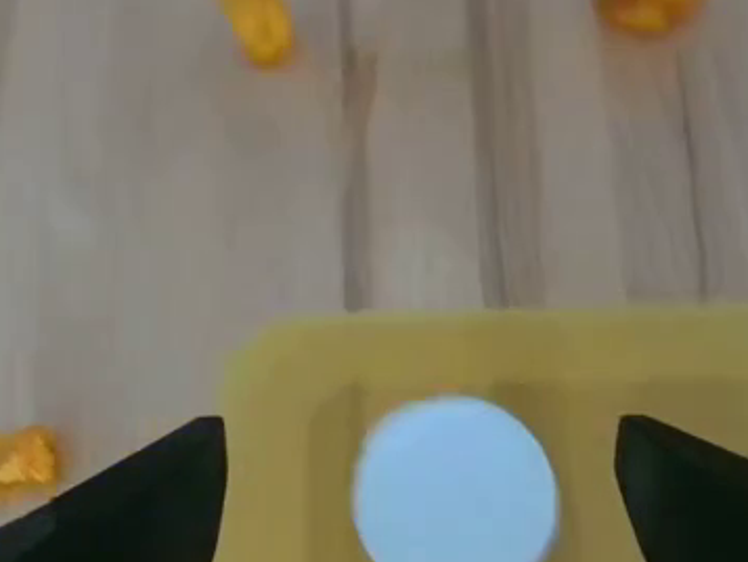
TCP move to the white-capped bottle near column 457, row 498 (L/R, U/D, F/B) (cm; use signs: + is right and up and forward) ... [+1.0, -3.0, +3.2]
